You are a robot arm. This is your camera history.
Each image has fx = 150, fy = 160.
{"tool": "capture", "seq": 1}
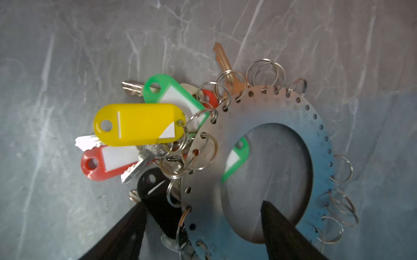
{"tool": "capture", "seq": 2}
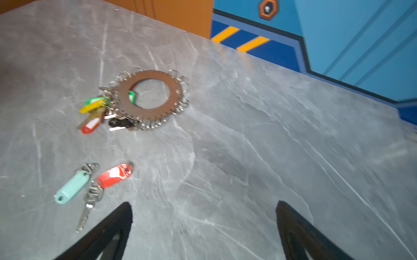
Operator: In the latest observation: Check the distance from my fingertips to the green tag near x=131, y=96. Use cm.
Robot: 29 cm
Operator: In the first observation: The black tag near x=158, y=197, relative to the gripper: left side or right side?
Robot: Left
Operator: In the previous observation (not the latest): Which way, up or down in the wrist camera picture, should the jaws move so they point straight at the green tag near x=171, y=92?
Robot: Up
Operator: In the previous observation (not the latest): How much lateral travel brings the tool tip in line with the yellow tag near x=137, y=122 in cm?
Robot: 3 cm left
